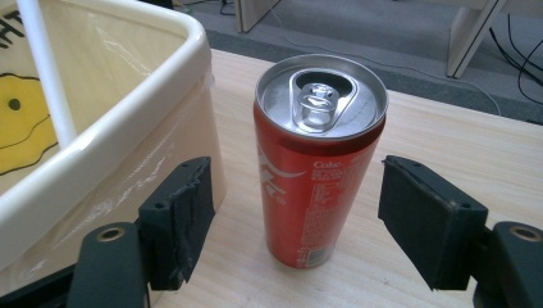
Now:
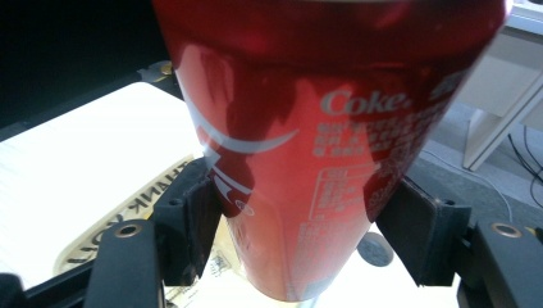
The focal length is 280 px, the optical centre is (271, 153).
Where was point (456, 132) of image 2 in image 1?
[438, 43]
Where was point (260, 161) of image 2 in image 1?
moved
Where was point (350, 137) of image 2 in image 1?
moved
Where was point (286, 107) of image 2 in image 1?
moved
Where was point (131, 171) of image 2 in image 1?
hidden
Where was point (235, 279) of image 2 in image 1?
hidden
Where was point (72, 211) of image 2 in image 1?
out of view
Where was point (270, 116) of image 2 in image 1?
moved
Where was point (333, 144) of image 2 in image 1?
moved
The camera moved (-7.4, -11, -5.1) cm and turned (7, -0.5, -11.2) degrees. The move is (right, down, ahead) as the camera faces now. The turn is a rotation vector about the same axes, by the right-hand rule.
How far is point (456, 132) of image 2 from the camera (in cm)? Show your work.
In image 1: (438, 43)
Lens distortion: small
Without the rotation = (438, 43) rotated by (-7, 0.5, 11.2) degrees = (450, 113)
Shift in y = 113 - 132 = -19 px
Pixels from centre = 113 - 153 = -40 px
Depth = (focal length * move down - pixels from centre * move ahead) / shift = (280 * (-11) - (-40) * (-5.1)) / (-19) = (-3080 - 204) / (-19) = -3284 / (-19) = 172.8 cm
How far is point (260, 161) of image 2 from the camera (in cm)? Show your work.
In image 1: it moved, so can't triangulate
Depth: about 5.5 cm
